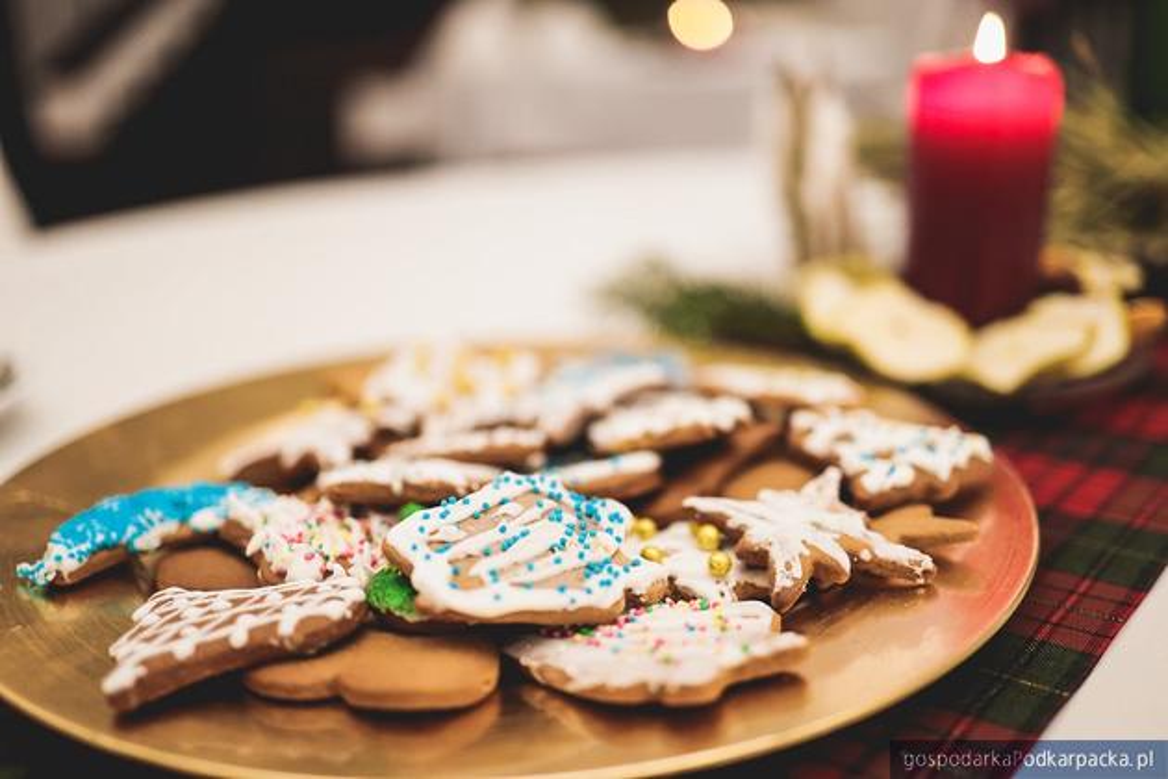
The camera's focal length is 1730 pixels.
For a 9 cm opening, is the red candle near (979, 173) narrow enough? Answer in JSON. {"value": true}
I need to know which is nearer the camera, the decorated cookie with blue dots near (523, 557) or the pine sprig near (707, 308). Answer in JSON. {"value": "decorated cookie with blue dots"}
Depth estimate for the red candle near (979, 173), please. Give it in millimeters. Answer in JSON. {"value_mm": 652}
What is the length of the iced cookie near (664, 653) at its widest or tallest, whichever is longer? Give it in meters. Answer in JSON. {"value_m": 0.077}
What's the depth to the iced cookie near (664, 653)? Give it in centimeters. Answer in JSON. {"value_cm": 45.0}
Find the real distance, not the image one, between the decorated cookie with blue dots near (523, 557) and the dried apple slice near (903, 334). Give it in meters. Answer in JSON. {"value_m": 0.234}
